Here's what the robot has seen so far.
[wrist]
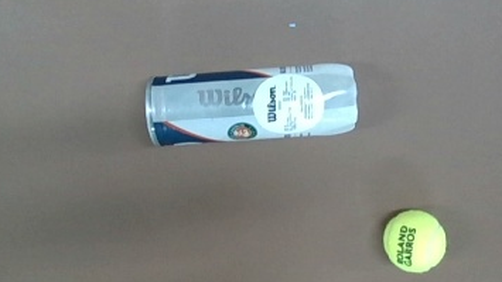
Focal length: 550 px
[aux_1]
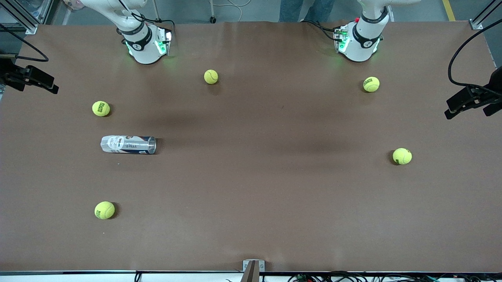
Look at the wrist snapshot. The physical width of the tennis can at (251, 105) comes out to 7.2 centimetres.
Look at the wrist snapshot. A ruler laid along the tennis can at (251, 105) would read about 21.2 centimetres.
